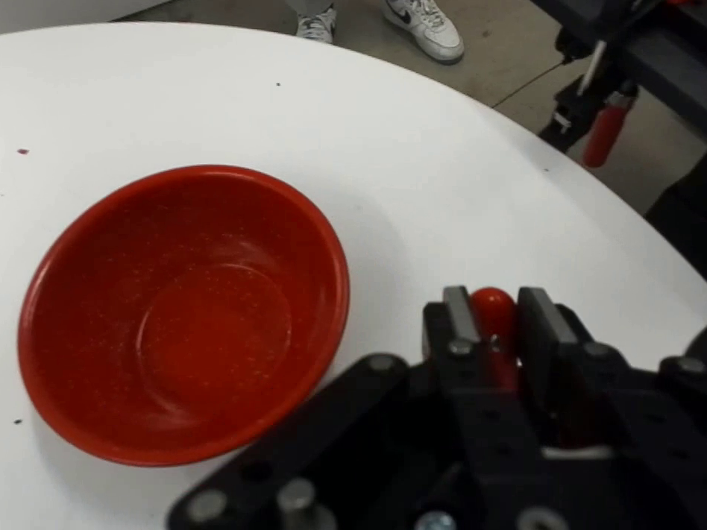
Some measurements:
The z-distance from the camera to pixel [41, 77] is 45 centimeters.
The picture puts pixel [691, 110] at a depth of 31 centimeters.
Pixel [450, 45] appears at a camera distance of 141 centimeters.
Between pixel [492, 74] and pixel [152, 222], the lens is nearest to pixel [152, 222].
Between pixel [502, 146] and pixel [426, 58], the one that comes first in depth is pixel [502, 146].
